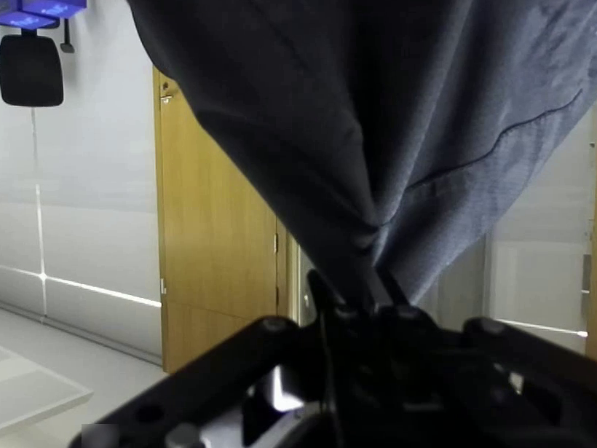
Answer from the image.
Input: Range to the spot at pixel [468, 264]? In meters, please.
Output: ~2.012m
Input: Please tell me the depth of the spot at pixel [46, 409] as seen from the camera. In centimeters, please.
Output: ~191.1cm
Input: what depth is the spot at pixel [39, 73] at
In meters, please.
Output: ~3.397m
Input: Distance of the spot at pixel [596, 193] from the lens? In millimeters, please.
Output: ~1927mm
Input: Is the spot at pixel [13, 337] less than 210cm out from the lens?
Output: no
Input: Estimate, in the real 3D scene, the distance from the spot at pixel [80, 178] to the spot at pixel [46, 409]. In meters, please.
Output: ~2.370m
